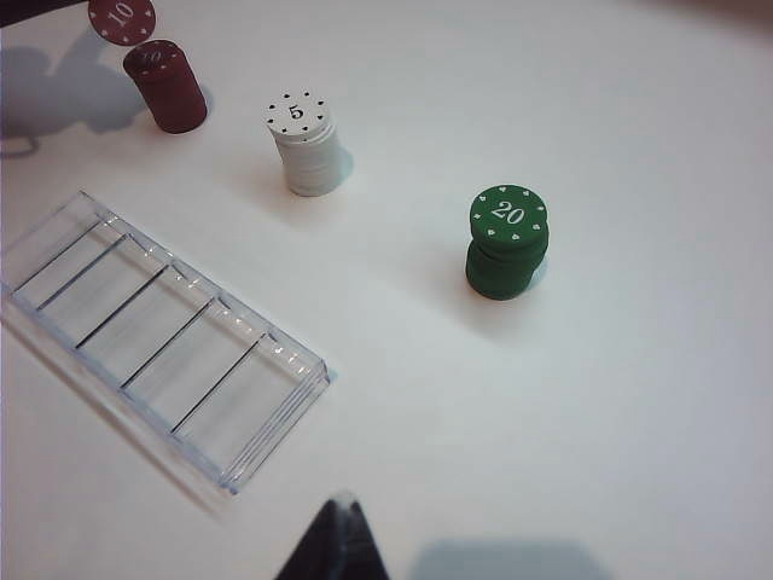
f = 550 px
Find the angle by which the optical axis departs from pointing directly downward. About 32°
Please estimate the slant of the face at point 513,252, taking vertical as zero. About 1°
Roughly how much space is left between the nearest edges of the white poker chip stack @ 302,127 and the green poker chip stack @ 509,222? About 103mm
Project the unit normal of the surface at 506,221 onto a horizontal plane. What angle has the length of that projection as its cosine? About 89°
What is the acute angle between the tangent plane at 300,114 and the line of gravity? About 89°
